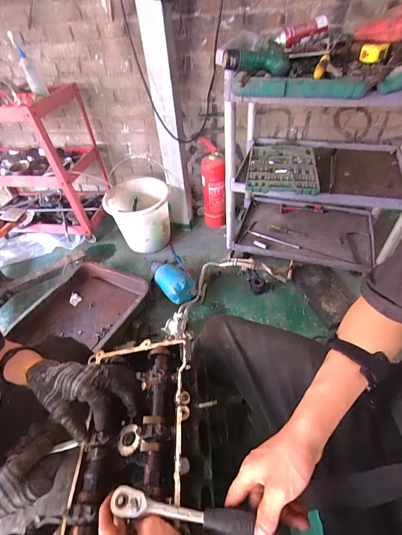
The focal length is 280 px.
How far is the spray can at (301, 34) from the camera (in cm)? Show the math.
Endpoints: (276, 42), (327, 18)
Actual size: about 20.1 cm
Apparent size = sqrt((327 - 276)^2 + (42 - 18)^2) = 56 px
Depth = focal length * actual size / apparent size = 280 * 20.1 / 56 = 100.5 cm
